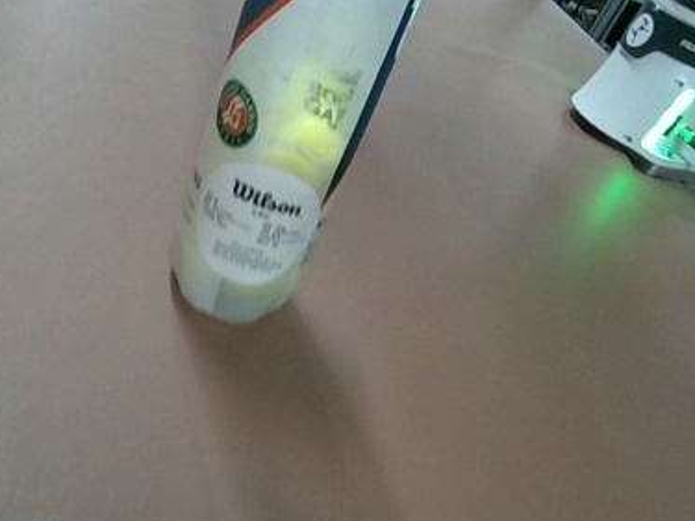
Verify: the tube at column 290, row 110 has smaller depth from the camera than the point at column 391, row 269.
Yes.

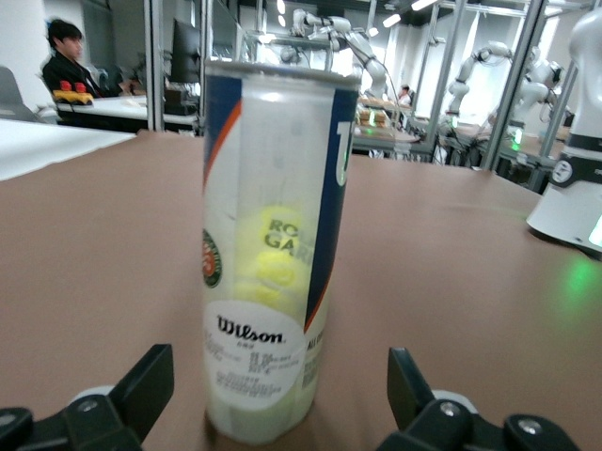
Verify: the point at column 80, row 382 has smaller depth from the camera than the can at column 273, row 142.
No.

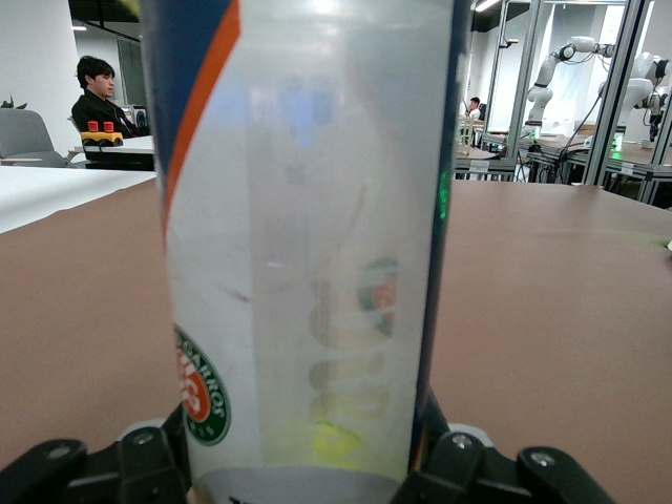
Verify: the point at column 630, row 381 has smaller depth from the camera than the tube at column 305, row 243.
No.

